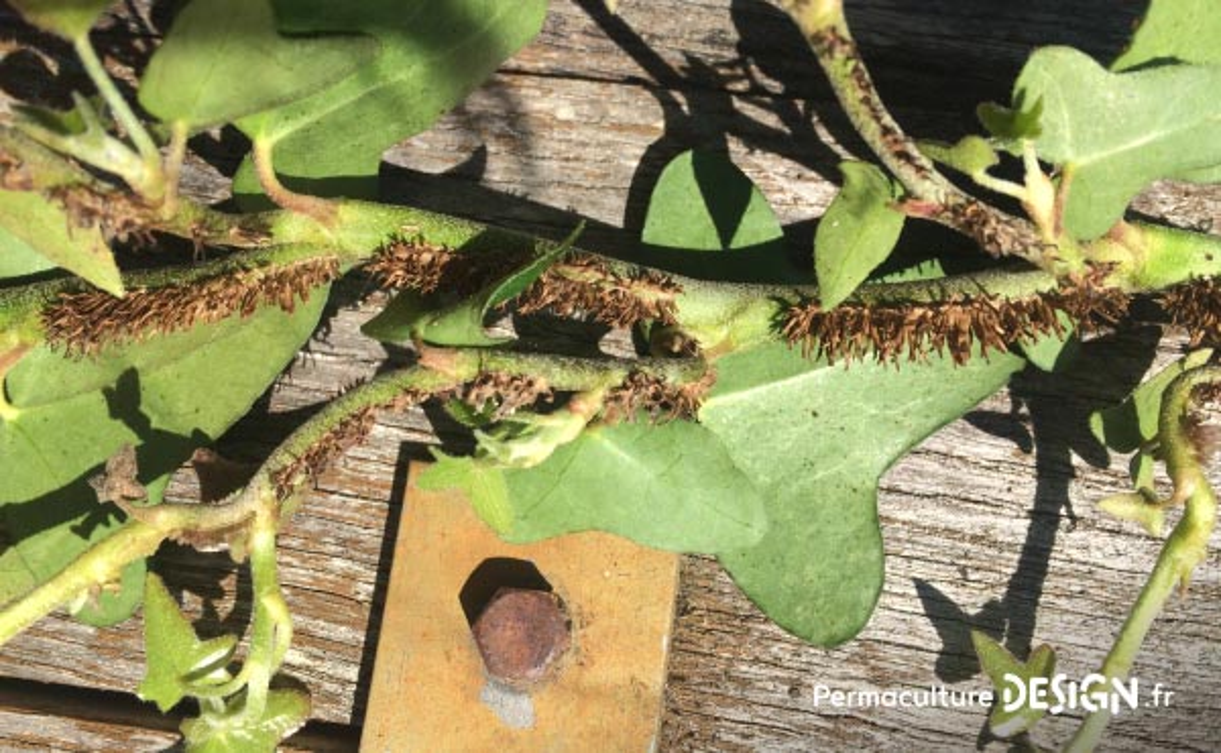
the ivy stem at (265, 611) camera range = 0.247 meters
the green ivy leaf at (635, 503) ↔ the bolt at (521, 635) distance = 0.028 meters
the green ivy leaf at (635, 503) distance from viewpoint = 0.254 meters
depth reading for the spot at pixel (650, 123) = 0.267 meters
